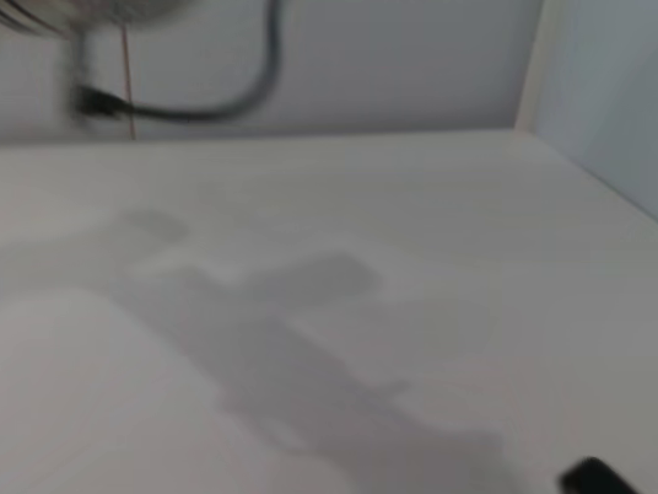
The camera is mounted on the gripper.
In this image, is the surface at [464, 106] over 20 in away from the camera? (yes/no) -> yes
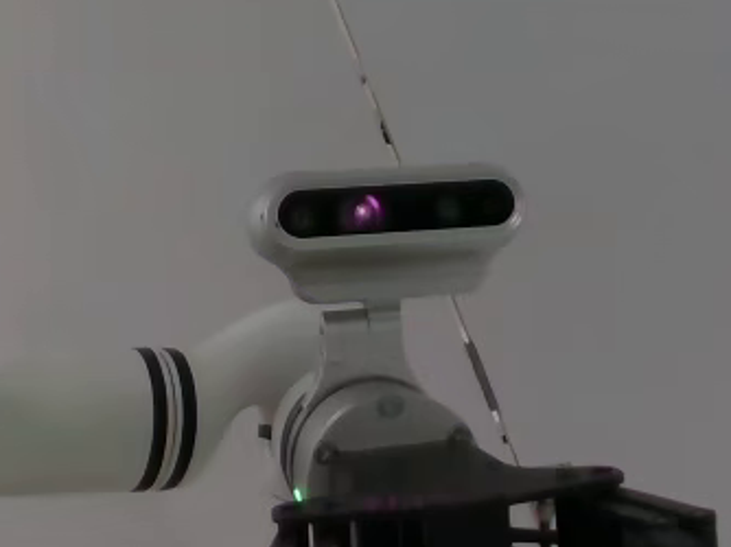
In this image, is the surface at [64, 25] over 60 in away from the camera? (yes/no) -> no
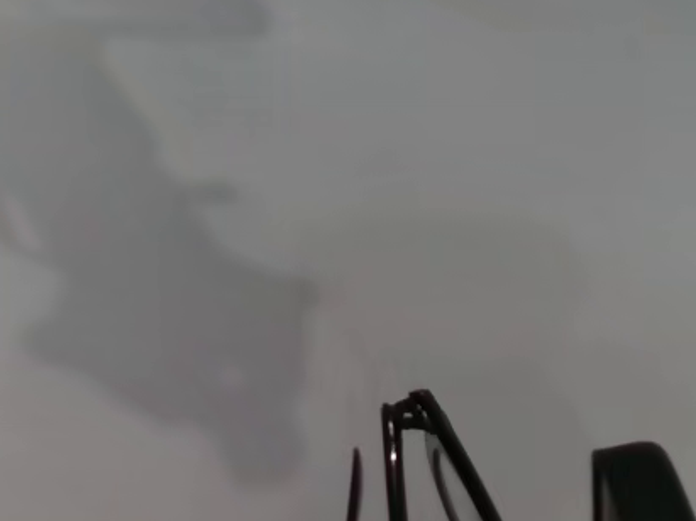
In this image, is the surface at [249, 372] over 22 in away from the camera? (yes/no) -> no
